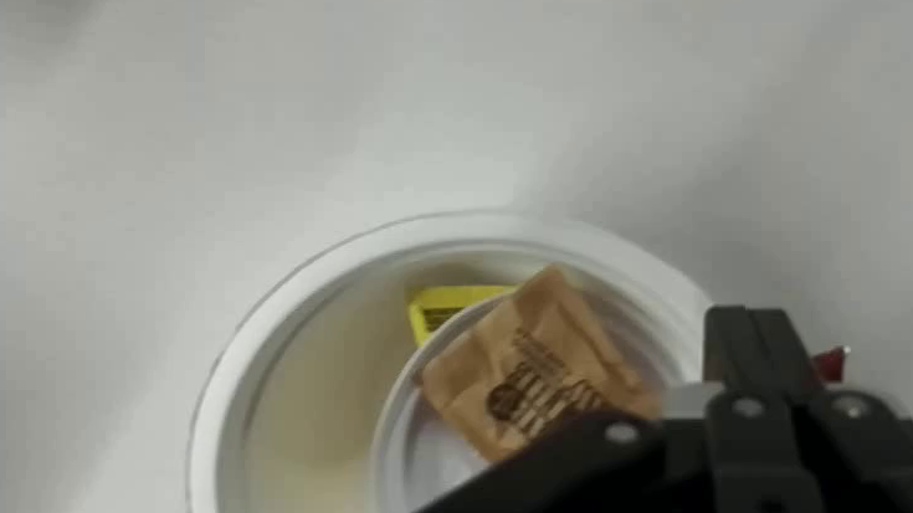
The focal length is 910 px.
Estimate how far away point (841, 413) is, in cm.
12.6
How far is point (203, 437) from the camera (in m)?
0.22
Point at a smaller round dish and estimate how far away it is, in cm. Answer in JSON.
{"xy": [435, 470], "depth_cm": 23.8}
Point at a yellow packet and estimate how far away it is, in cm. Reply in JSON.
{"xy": [440, 302], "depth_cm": 25.0}
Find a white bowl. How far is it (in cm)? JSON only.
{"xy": [303, 450], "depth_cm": 25.5}
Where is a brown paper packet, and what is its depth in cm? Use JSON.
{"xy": [533, 376], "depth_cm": 23.3}
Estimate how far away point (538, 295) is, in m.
0.23
